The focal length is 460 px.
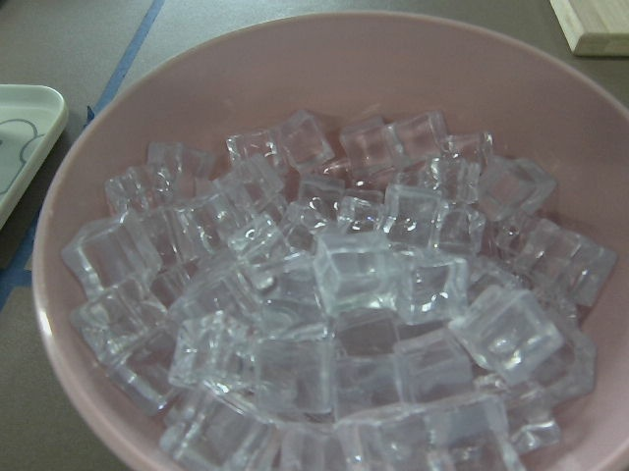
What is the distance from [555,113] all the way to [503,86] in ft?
0.083

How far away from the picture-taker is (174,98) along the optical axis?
0.640 ft

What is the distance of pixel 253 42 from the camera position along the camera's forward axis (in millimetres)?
204

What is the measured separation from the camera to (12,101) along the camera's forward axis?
0.322 m

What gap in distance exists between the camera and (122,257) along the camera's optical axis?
0.159 metres

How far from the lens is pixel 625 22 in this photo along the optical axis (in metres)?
0.342

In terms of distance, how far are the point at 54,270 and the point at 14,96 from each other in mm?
253

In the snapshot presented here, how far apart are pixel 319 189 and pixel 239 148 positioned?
0.042m

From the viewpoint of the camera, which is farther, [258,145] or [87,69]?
[87,69]

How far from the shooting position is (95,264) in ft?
0.497

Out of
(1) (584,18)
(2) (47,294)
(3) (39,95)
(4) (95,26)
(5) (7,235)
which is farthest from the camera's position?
(4) (95,26)

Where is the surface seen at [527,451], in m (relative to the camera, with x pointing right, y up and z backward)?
(0.055, -0.056, -0.118)

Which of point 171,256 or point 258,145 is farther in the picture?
point 258,145

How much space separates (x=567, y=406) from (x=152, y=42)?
37.5 centimetres

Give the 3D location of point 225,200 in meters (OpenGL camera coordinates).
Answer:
(-0.037, 0.016, -0.190)

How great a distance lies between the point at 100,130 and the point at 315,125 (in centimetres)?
9.9

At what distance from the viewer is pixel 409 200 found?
7.51 inches

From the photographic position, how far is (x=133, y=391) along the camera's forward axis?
0.134m

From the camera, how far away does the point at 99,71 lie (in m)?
0.348

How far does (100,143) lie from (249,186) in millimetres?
60

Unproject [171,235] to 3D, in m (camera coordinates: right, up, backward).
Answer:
(-0.055, 0.001, -0.175)

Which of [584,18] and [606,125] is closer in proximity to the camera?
[606,125]

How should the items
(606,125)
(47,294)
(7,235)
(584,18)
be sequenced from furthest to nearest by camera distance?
(584,18) > (7,235) > (606,125) > (47,294)
